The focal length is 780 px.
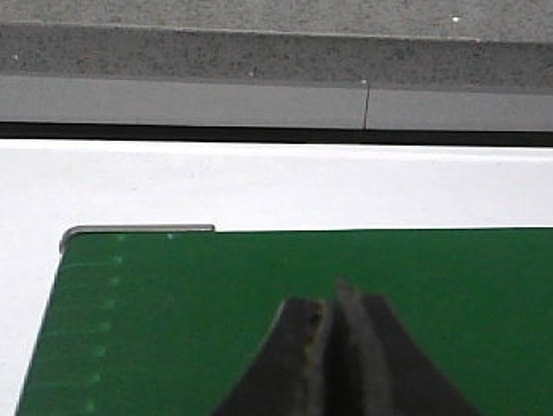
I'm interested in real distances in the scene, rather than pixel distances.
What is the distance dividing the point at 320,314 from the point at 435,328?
0.892 ft

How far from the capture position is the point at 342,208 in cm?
55.3

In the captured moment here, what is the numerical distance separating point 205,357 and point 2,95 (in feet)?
1.080

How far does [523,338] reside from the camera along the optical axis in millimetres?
368

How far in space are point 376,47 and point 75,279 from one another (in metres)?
0.281

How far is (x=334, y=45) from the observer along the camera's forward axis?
1.839ft

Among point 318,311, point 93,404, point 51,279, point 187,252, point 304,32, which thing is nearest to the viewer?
point 318,311

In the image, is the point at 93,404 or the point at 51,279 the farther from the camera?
the point at 51,279

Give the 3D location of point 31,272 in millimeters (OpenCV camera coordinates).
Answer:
(-150, 39, 497)

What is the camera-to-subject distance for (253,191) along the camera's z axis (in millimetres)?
568

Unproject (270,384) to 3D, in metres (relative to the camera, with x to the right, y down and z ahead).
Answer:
(-0.001, 0.020, 0.091)

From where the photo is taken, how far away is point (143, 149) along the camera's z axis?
0.606 m

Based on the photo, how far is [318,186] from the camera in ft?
1.878

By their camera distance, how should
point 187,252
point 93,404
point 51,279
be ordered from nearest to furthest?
1. point 93,404
2. point 187,252
3. point 51,279

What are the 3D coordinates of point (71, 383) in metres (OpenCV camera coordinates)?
(-0.087, 0.075, 0.349)

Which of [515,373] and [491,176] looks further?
[491,176]

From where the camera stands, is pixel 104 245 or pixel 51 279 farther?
pixel 51 279

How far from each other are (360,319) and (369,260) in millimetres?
303

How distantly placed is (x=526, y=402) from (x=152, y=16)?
1.233ft

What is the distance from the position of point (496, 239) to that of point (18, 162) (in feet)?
1.155

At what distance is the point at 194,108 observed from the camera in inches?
23.78

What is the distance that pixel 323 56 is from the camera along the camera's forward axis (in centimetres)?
56.7

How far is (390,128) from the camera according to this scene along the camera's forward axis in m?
0.618
